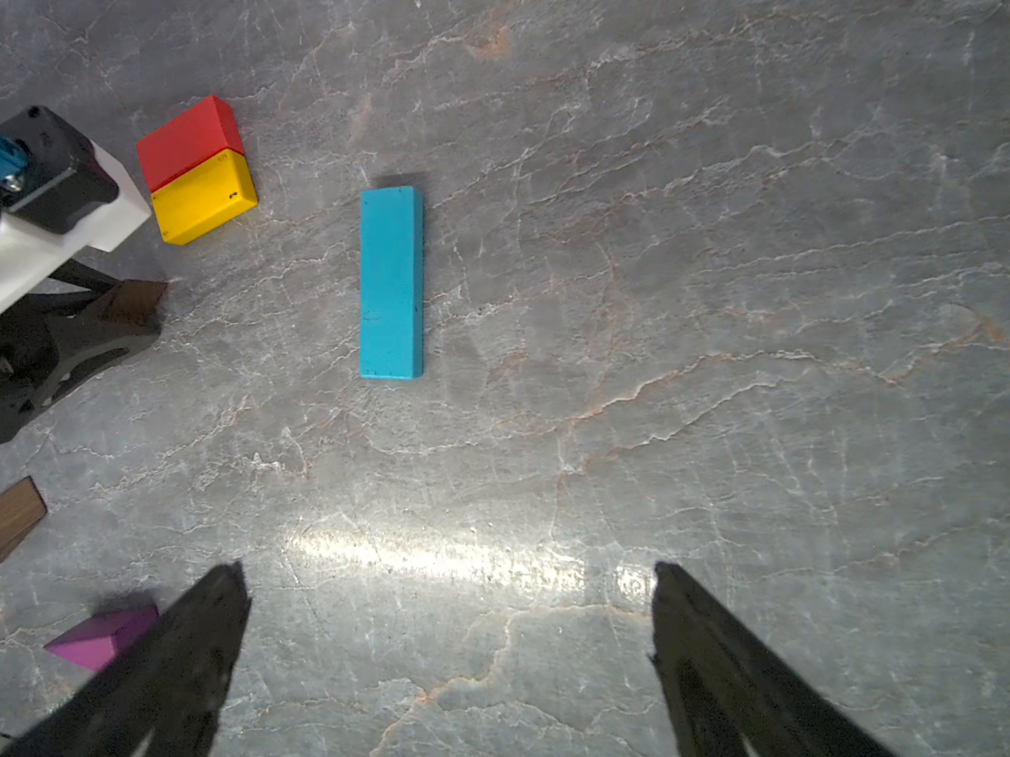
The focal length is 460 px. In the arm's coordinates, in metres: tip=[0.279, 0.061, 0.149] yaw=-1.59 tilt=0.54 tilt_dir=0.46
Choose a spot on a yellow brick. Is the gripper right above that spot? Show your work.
Yellow brick: at (210, 193)
Spot straight below the gripper: (513, 450)
Offset right in the picture ≈ -0.165 m
Offset up in the picture ≈ 0.126 m
Picture right, in the arm's axes = (cos(yaw), sin(yaw)) = (cos(-1.59), sin(-1.59)) = (-0.019, -1.000)
Picture up, in the arm's axes = (-sin(yaw), cos(yaw)) = (1.000, -0.019)
Move = offset right * picture right + offset up * picture up = -0.165 * (-0.019, -1.000) + 0.126 * (1.000, -0.019) = (0.129, 0.163) m
Goal = tip + move = (0.279, 0.061) + (0.129, 0.163) = (0.408, 0.224) m
Length of the move = sqrt(0.129^2 + 0.163^2) = 0.208 m
Lined up (within 0.02 m)? 0.208 >= 0.02, so no
